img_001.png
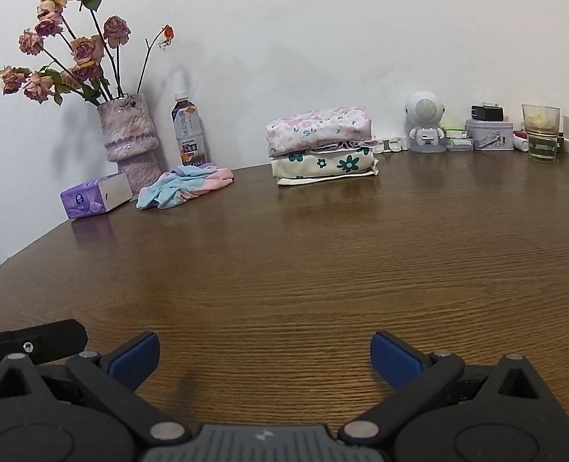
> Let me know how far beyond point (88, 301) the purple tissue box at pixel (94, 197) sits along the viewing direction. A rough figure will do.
about 32cm
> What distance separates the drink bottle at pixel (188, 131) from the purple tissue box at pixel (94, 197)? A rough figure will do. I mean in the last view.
about 26cm
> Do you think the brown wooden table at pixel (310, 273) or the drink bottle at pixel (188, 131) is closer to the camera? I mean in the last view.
the brown wooden table
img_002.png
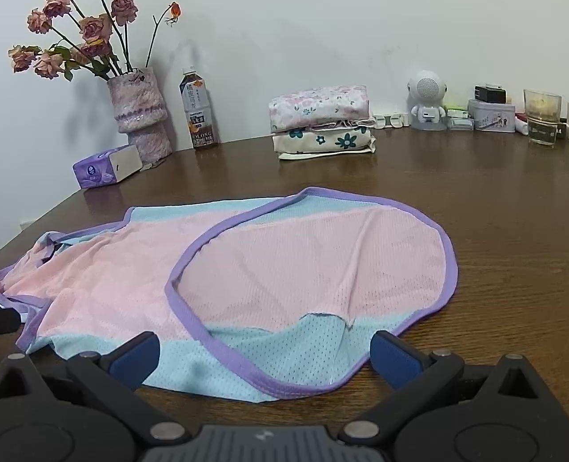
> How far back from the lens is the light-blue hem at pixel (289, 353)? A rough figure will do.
about 19cm
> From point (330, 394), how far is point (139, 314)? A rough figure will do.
about 17cm
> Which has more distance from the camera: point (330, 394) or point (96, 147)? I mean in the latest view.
point (96, 147)
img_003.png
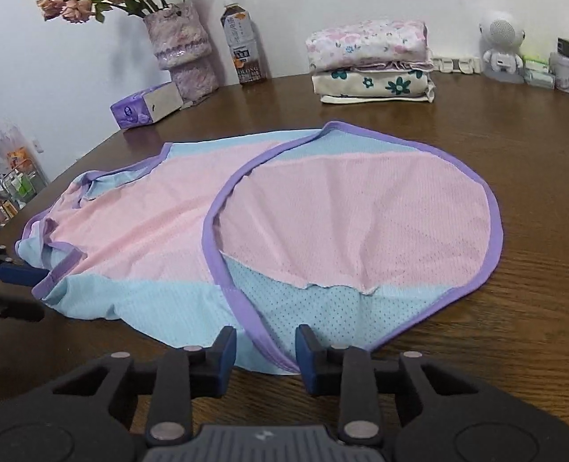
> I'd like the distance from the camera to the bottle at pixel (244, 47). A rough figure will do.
about 63cm
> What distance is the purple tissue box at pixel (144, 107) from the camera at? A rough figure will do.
about 61cm
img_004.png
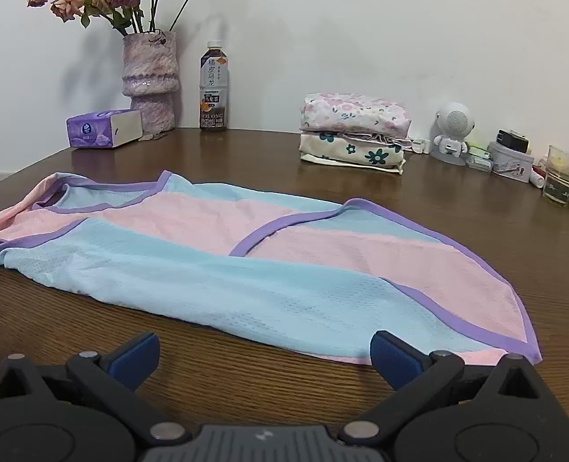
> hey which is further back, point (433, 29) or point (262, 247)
point (433, 29)
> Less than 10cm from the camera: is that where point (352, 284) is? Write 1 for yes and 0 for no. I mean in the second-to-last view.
0
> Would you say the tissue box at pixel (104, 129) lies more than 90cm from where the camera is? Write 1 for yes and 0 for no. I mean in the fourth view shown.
0
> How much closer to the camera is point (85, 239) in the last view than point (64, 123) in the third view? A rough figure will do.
93cm
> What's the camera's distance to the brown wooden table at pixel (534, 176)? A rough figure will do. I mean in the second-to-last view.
about 24cm
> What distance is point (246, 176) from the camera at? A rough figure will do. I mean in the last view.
about 45cm
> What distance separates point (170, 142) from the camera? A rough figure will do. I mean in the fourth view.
about 61cm
